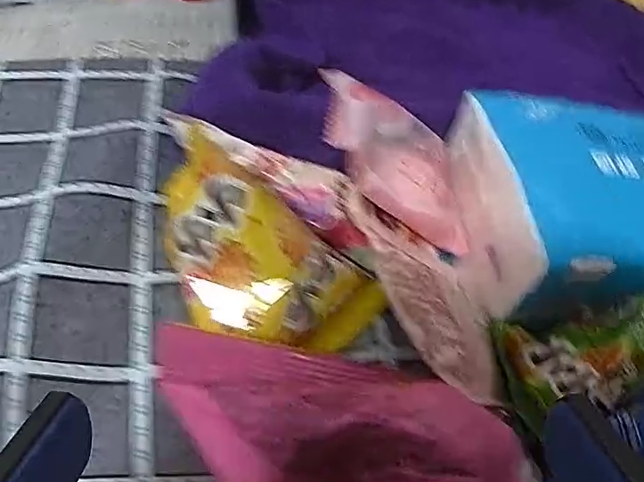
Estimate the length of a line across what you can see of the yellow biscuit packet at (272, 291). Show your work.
Physical span: about 7.6 cm
Endpoints: (166, 196), (337, 349)
Span in the image = sqrt((337 - 166)^2 + (349 - 196)^2) = 229 px
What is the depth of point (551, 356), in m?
0.166
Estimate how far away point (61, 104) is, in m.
0.238
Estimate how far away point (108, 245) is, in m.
0.198
